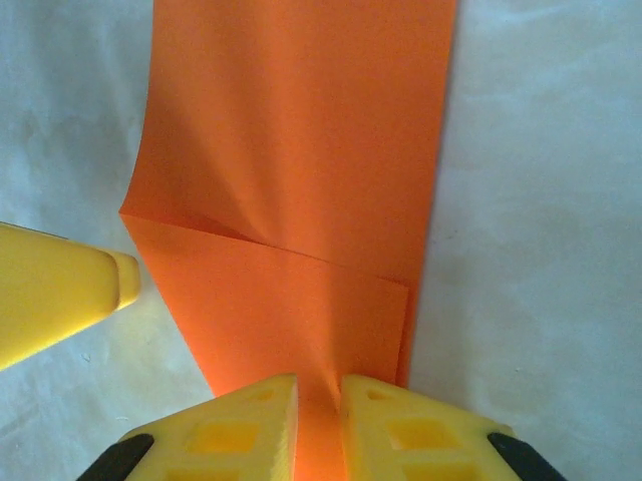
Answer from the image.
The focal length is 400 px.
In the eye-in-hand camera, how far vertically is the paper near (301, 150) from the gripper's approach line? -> Up: 5.1 cm.
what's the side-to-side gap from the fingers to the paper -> Left: 0.5 cm.
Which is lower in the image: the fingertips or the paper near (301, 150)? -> The fingertips.
